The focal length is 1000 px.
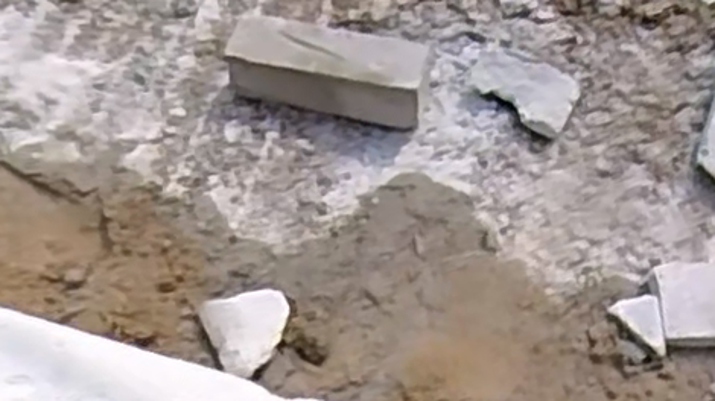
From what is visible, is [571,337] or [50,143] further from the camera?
[50,143]

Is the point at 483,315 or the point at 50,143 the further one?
the point at 50,143

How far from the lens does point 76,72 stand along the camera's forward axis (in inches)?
40.82

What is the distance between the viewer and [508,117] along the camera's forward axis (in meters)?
0.964

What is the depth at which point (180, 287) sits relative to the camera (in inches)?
35.04

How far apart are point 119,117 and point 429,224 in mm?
327

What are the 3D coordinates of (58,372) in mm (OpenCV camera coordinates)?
(-175, 102, 615)

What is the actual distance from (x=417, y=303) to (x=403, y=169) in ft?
0.448

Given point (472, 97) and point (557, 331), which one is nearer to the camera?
point (557, 331)

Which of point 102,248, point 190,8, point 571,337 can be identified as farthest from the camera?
point 190,8

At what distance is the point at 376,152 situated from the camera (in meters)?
0.960

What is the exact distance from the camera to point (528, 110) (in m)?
0.959

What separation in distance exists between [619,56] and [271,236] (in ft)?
1.287

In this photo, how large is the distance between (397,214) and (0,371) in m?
0.396

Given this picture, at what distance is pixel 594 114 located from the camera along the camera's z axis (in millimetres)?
957

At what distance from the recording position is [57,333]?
0.629 m

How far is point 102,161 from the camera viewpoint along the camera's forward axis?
967mm

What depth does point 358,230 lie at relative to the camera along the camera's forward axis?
0.912 m

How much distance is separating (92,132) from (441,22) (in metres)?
0.359

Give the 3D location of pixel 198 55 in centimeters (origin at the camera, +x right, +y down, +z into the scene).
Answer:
(-15.8, -14.6, 102.8)

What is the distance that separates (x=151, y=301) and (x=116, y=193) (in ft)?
0.382

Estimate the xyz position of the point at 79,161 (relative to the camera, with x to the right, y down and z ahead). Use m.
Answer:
(-0.257, -0.036, 0.967)

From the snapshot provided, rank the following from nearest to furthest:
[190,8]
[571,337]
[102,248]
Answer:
[571,337] → [102,248] → [190,8]
